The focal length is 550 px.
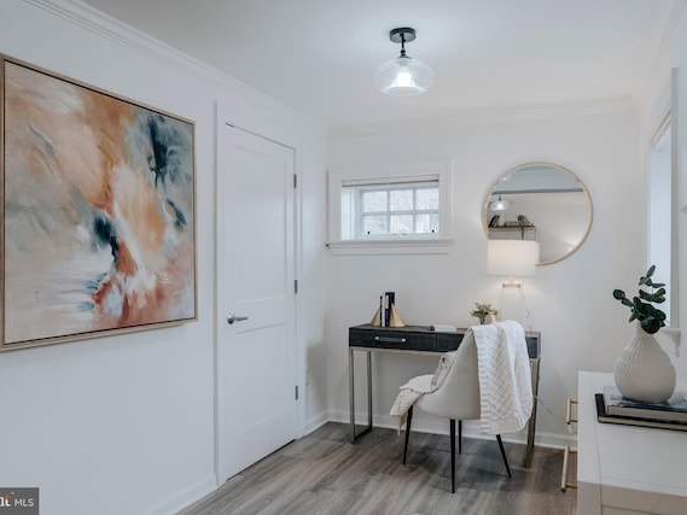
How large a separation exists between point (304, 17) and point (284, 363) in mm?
2366

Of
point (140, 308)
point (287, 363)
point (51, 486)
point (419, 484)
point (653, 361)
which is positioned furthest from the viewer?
point (287, 363)

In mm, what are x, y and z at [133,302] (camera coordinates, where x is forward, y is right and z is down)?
(2553, -970, 207)

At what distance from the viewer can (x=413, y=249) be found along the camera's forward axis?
424 centimetres

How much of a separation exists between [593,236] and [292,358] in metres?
2.26

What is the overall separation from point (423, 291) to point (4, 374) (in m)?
2.88

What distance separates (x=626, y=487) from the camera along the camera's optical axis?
3.92 ft

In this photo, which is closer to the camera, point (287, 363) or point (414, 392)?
point (414, 392)

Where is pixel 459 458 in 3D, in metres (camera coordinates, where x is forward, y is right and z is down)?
(3.65, 0.76, 1.33)

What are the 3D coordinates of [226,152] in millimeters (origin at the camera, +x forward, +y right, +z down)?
(3295, -698, -625)

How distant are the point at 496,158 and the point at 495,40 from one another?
1410mm

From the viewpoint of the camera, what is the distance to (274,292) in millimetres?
3813

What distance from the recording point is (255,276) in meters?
3.60

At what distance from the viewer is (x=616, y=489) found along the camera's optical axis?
120cm

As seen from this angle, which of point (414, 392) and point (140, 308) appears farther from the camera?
point (414, 392)

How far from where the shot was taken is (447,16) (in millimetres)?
2423

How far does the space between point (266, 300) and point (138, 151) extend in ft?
4.71

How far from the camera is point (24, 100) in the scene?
6.77ft

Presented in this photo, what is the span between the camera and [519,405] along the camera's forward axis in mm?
3079

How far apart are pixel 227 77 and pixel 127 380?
1791mm

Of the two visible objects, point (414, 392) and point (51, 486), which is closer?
point (51, 486)

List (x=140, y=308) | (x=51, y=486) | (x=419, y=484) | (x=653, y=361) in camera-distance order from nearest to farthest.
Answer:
(x=653, y=361) < (x=51, y=486) < (x=140, y=308) < (x=419, y=484)

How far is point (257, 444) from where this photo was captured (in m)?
3.59
